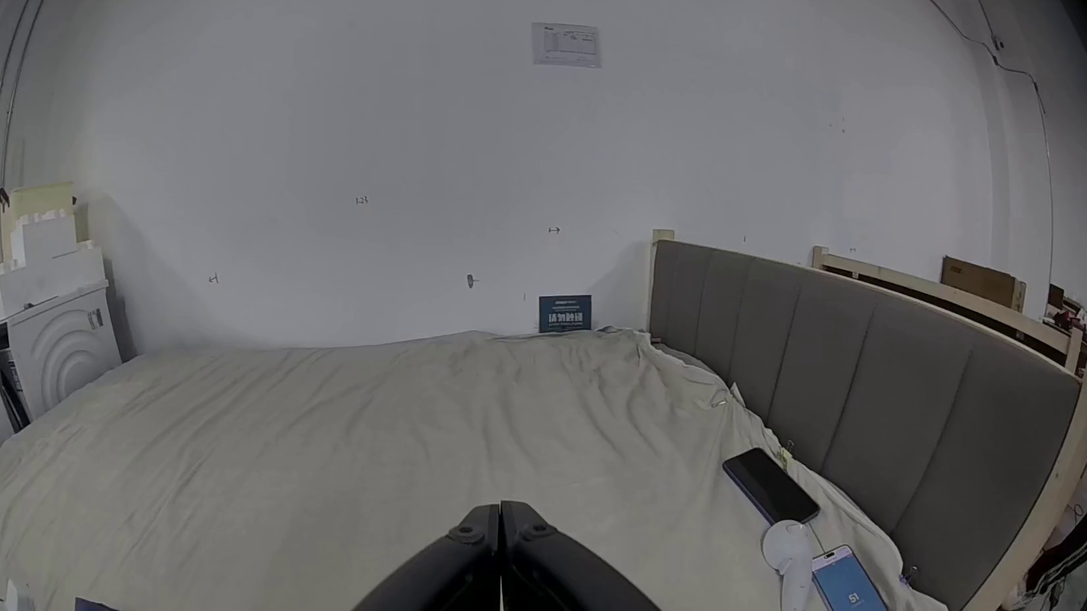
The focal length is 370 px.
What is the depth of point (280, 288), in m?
1.146
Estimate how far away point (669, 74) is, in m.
0.988
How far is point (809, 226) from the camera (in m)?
1.172
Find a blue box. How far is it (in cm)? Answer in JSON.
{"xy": [565, 313], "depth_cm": 124.4}
